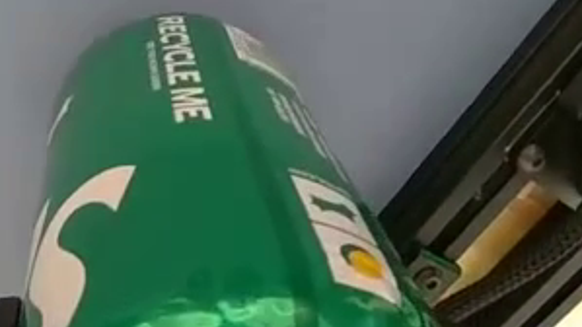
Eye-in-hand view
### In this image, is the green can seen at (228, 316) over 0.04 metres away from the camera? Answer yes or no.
Yes

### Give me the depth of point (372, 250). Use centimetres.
8.8 centimetres

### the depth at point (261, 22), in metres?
0.178 metres

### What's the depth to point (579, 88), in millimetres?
178 millimetres

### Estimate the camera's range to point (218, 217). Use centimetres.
8.1 centimetres

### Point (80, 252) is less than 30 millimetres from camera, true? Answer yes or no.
No

